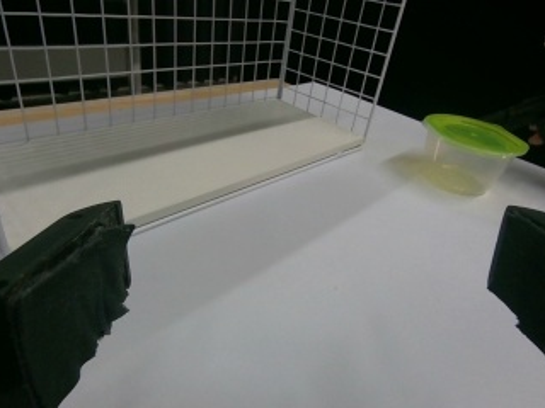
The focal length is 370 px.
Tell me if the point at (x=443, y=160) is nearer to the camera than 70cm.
yes
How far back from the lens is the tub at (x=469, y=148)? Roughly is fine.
roughly 38cm
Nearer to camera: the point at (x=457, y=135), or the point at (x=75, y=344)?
the point at (x=75, y=344)
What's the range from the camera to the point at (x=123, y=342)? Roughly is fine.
roughly 20cm
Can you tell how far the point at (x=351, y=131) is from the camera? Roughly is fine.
roughly 49cm
